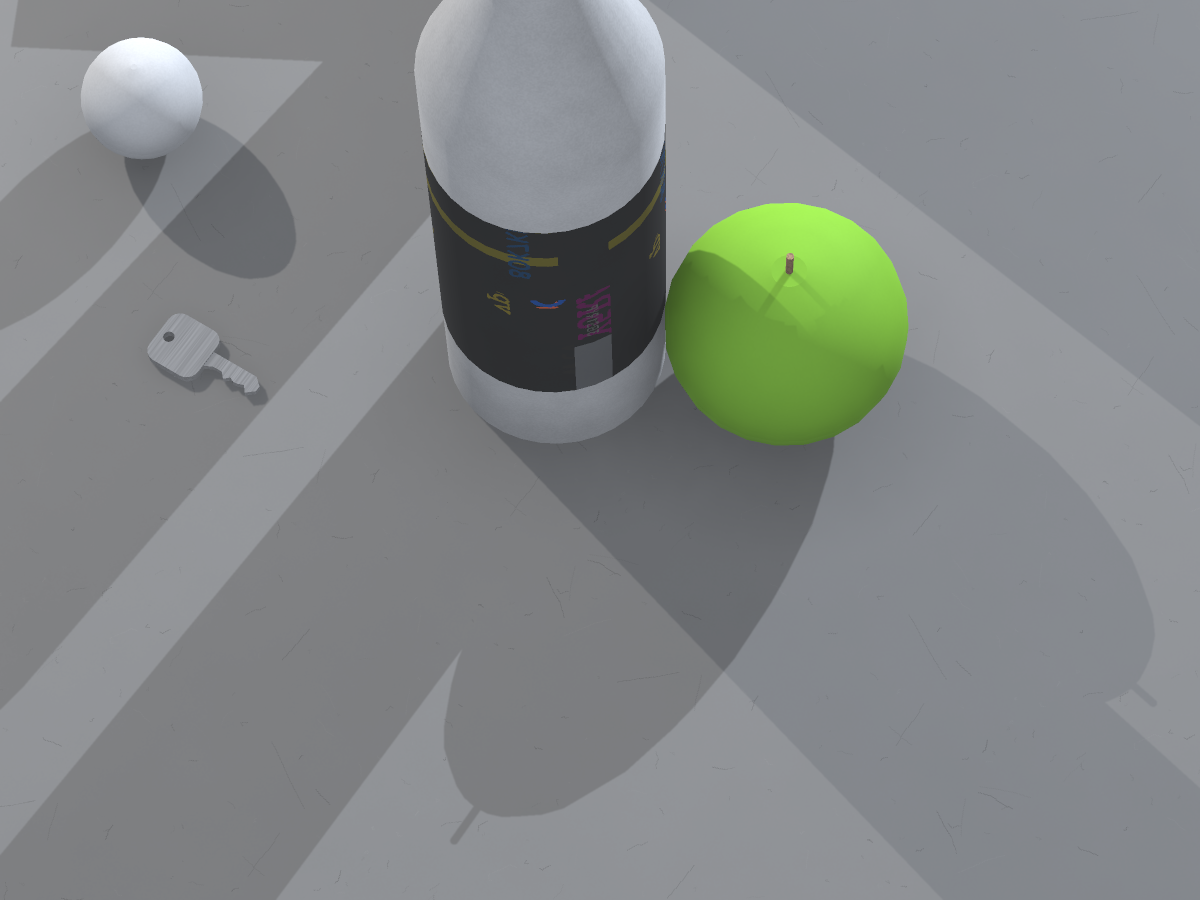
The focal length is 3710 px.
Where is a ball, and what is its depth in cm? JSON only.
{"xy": [141, 98], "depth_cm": 129.0}
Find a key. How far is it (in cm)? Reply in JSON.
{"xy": [195, 353], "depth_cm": 128.8}
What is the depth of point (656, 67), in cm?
111.6
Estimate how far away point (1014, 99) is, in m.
1.330
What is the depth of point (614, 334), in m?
1.214
